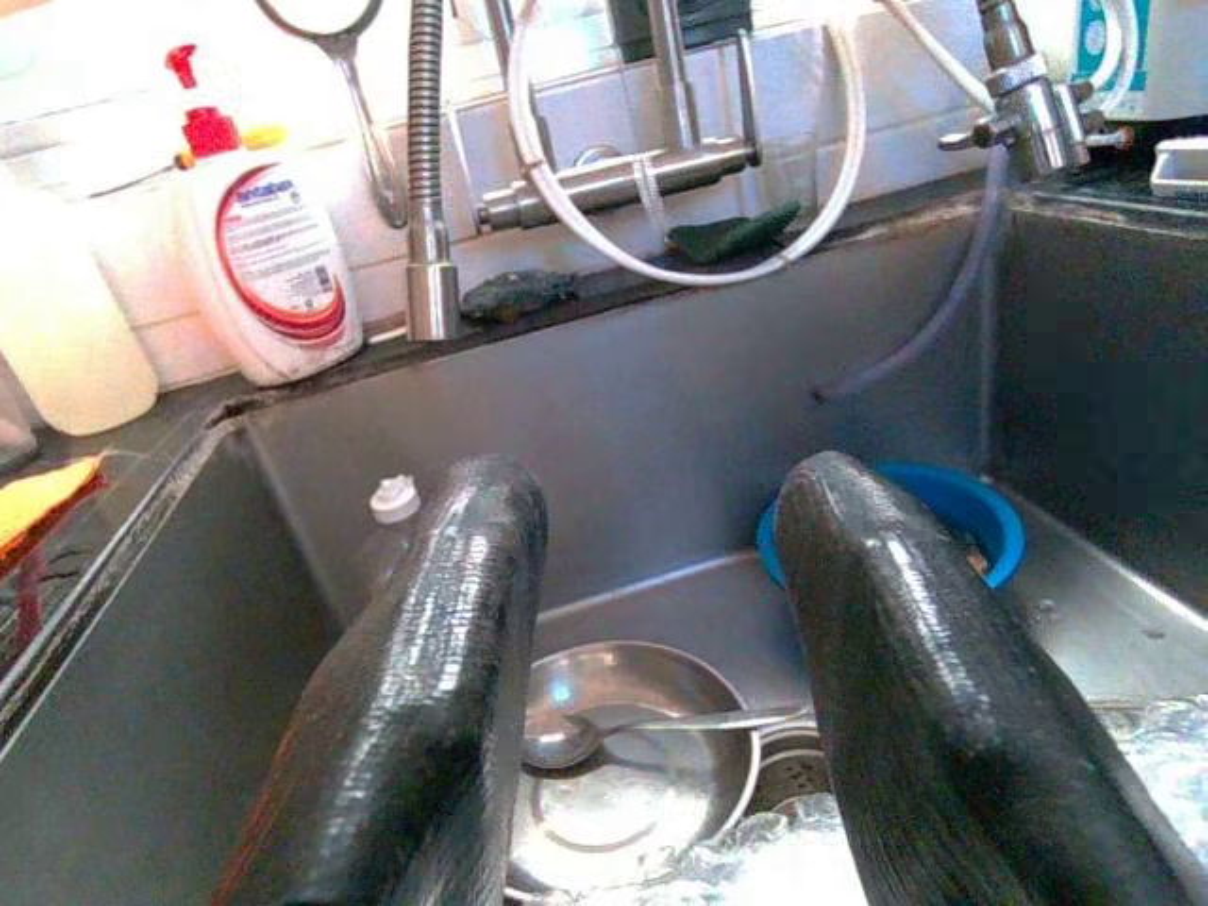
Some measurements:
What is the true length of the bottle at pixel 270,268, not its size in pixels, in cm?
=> 15.2 centimetres.
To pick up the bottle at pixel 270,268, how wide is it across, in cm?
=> 8.1 centimetres.
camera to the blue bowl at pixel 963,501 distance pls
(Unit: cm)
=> 50.2 centimetres.
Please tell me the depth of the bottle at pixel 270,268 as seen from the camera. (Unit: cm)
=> 44.1 centimetres.
